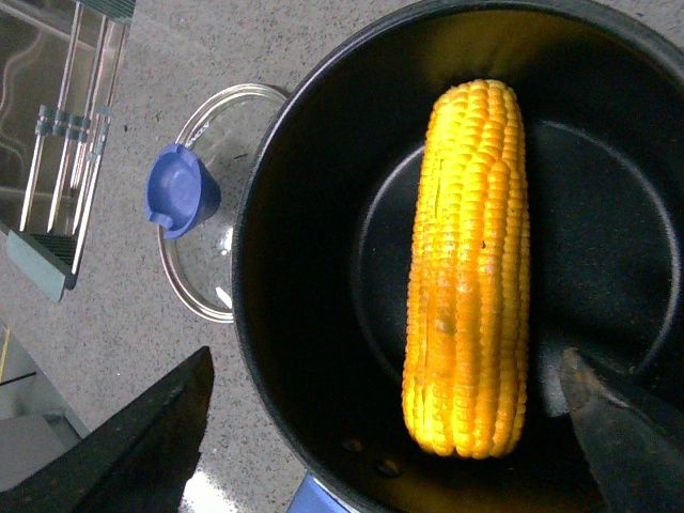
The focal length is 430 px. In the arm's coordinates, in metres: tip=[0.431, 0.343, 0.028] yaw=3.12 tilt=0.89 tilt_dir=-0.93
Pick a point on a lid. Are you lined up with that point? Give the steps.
Lid: at (215, 149)
Spot straight below the gripper: (482, 344)
Offset right in the picture ≈ -0.210 m
Offset up in the picture ≈ 0.135 m
Picture right, in the arm's axes = (cos(yaw), sin(yaw)) = (cos(3.12), sin(3.12)) = (-1.000, 0.022)
Picture up, in the arm's axes = (-sin(yaw), cos(yaw)) = (-0.022, -1.000)
Move = offset right × picture right + offset up × picture up = -0.210 × (-1.000, 0.022) + 0.135 × (-0.022, -1.000) = (0.207, -0.140) m
Target = tip + move = (0.431, 0.343) + (0.207, -0.140) = (0.638, 0.203) m
Length of the move = √(0.207² + (-0.140)²) = 0.250 m
Lined up (within 0.02 m)? 0.250 ≥ 0.02, so no
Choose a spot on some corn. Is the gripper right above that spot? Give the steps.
Corn: at (464, 394)
Spot straight below the gripper: (482, 344)
Offset right in the picture ≈ -0.007 m
Offset up in the picture ≈ -0.020 m
Picture right, in the arm's axes = (cos(yaw), sin(yaw)) = (cos(3.12), sin(3.12)) = (-1.000, 0.022)
Picture up, in the arm's axes = (-sin(yaw), cos(yaw)) = (-0.022, -1.000)
Move = offset right × picture right + offset up × picture up = -0.007 × (-1.000, 0.022) + (-0.020) × (-0.022, -1.000) = (0.007, 0.020) m
Target = tip + move = (0.431, 0.343) + (0.007, 0.020) = (0.438, 0.363) m
Length of the move = √(0.007² + 0.020²) = 0.021 m
Lined up (within 0.02 m)? 0.021 ≥ 0.02, so no
